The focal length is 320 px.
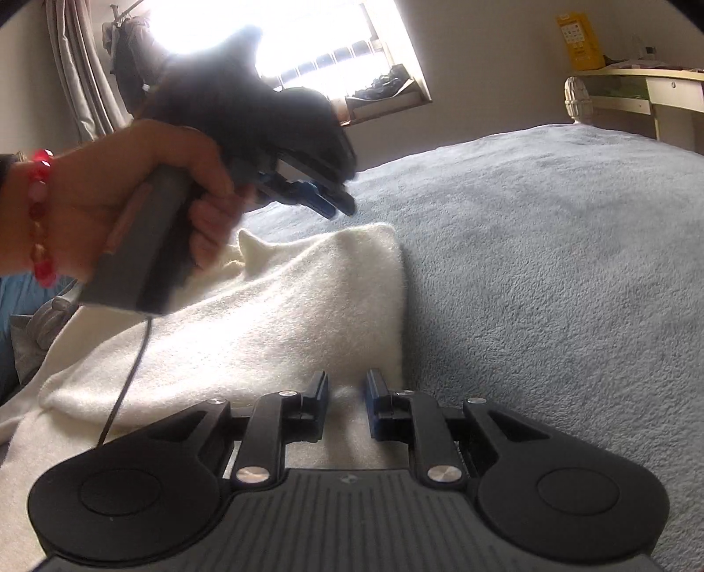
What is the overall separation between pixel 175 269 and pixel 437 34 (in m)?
1.52

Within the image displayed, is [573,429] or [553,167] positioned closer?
[573,429]

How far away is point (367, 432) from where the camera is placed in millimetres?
128

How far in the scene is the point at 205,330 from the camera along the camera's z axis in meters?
0.25

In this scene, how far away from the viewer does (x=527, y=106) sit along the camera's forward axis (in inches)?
43.95

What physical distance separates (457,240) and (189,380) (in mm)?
232

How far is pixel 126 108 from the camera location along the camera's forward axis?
137.3 cm

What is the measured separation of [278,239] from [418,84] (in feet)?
4.30

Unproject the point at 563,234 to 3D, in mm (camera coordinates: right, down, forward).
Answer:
(166, -52, 212)

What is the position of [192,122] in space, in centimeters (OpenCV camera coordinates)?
(-8.2, -9.3, 13.9)

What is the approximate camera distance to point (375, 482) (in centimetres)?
5.5

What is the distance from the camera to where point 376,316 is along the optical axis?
0.19 meters

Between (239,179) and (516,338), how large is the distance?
17.2 centimetres

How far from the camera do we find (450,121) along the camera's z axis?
4.068 feet

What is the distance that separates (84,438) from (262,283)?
0.694 ft

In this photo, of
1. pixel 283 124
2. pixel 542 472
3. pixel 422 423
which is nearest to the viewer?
pixel 542 472

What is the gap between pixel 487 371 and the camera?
142 millimetres

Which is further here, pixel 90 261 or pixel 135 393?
pixel 135 393

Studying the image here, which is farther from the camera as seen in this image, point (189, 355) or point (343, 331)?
point (189, 355)

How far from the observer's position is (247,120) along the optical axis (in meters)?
0.15

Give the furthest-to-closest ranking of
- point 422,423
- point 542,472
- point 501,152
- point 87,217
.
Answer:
point 501,152 > point 87,217 > point 422,423 > point 542,472

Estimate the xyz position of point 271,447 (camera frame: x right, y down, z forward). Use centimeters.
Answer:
(-1.7, 3.3, 6.7)

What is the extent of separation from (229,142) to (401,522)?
179 mm
